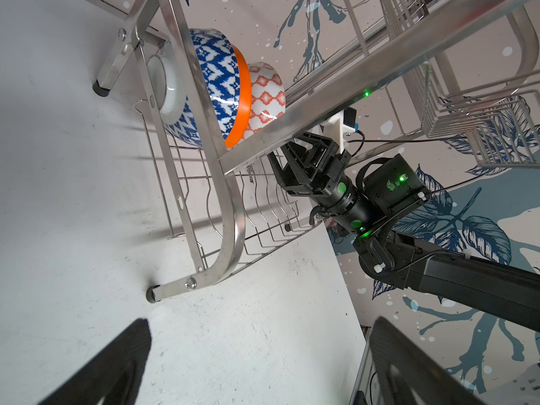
As far as I can tell, the point at column 124, row 303 is 21.2 centimetres from the camera.
From the lens, the point at column 11, row 354 is about 15.0 centimetres away.
In terms of distance to the camera, between the point at column 12, row 202 and the point at column 275, row 41 the larger belongs to the point at column 275, row 41.
The distance between the lens and the point at column 36, row 246 is 17.4 centimetres.
The point at column 275, row 41 and the point at column 124, row 303 sit about 57.4 centimetres from each other.
